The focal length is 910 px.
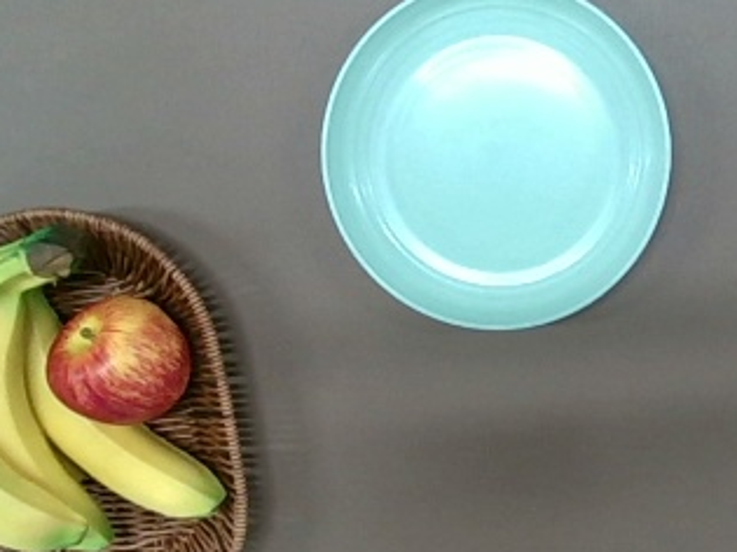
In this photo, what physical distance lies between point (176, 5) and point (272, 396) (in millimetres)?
246

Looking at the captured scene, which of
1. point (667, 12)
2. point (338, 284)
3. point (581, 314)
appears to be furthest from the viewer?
point (338, 284)

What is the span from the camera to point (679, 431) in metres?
0.527

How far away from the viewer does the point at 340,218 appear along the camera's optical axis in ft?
1.740

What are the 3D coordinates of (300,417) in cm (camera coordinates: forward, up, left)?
(58.5, -8.9, 4.1)

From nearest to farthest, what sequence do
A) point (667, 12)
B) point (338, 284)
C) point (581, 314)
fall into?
point (667, 12) < point (581, 314) < point (338, 284)

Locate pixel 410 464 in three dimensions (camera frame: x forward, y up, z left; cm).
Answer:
(57.3, -11.8, -2.8)

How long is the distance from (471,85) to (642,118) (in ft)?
0.326

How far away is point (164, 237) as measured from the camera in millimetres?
588

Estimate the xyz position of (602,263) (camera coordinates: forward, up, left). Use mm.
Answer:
(507, 7, -134)

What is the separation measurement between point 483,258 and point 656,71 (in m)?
0.146

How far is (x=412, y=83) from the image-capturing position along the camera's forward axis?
0.525m

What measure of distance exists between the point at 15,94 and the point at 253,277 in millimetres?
189

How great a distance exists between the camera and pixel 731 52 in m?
0.486

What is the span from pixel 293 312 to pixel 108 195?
0.452 ft

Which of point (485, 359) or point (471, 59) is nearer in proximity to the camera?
point (471, 59)

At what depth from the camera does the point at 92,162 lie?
591 mm

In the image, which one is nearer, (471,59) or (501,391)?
(471,59)

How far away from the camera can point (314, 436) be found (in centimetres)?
58.5

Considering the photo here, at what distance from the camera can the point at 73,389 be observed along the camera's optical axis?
0.537 metres

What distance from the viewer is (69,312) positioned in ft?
1.952

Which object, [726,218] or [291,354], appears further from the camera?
[291,354]

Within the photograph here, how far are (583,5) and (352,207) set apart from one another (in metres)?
0.172
